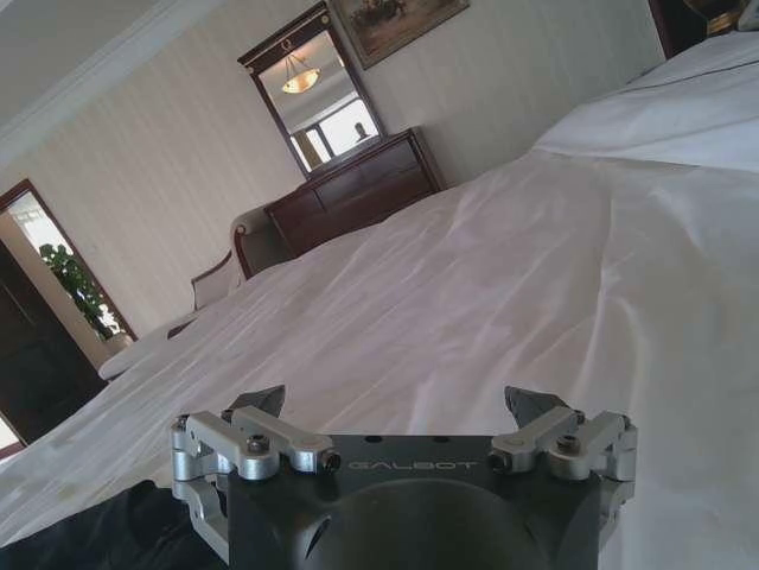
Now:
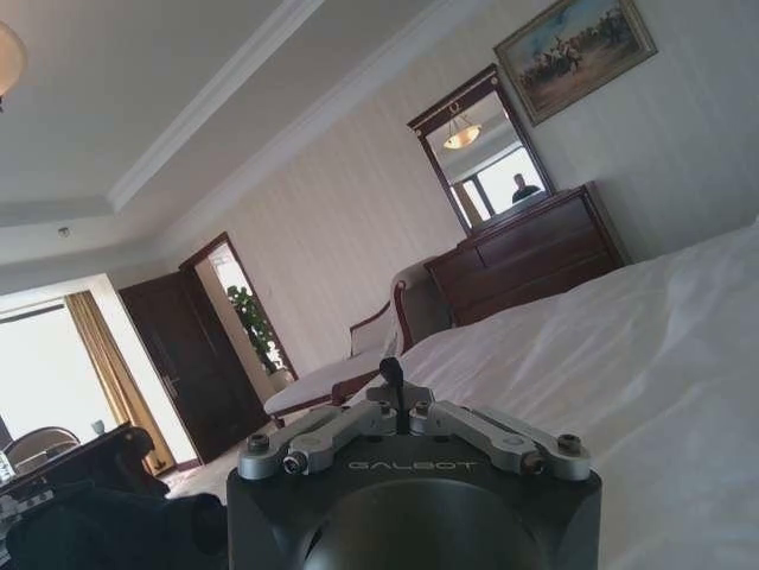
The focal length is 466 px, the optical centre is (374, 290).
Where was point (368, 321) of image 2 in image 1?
[210, 271]
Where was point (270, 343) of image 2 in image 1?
[102, 306]
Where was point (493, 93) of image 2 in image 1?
[325, 32]
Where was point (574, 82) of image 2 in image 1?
[400, 28]
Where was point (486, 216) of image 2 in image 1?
[326, 161]
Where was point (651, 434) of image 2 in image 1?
[417, 297]
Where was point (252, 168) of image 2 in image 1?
[54, 102]
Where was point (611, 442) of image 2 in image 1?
[388, 310]
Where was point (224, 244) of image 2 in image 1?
[28, 193]
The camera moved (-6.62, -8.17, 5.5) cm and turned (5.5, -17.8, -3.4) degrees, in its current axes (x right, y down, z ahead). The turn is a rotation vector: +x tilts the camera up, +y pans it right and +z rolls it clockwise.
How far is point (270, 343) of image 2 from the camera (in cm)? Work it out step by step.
In image 1: (102, 306)
Lens distortion: small
Corrected for the turn = (102, 306) rotated by (-5.5, 17.8, 3.4) degrees = (268, 336)
Parallax in y = 336 - 343 = -7 px, too small to triangulate
Depth by eye ~ 517.9 cm
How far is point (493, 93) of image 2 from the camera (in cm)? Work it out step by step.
In image 1: (325, 32)
Lens distortion: small
Corrected for the turn = (325, 32) rotated by (-5.5, 17.8, 3.4) degrees = (484, 85)
Parallax in x = 484 - 493 = -9 px, too small to triangulate
Depth by eye ~ 316.6 cm
